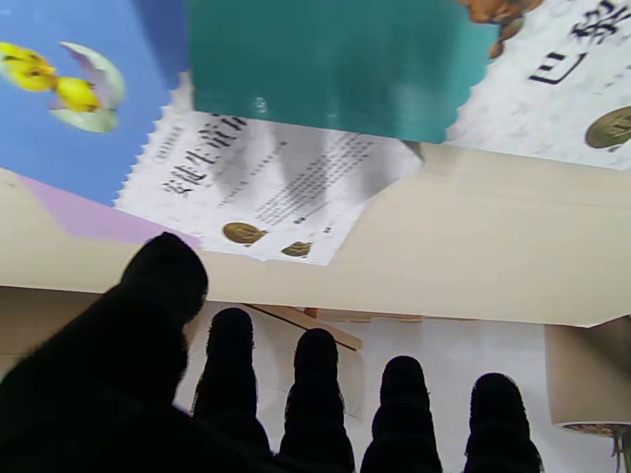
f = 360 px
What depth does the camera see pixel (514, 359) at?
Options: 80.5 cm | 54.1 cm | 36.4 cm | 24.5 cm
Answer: 54.1 cm
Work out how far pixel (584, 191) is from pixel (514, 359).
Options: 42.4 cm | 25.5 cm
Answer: 42.4 cm
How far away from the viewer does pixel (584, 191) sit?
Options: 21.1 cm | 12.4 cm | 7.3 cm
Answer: 21.1 cm
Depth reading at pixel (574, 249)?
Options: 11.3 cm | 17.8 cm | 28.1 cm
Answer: 28.1 cm
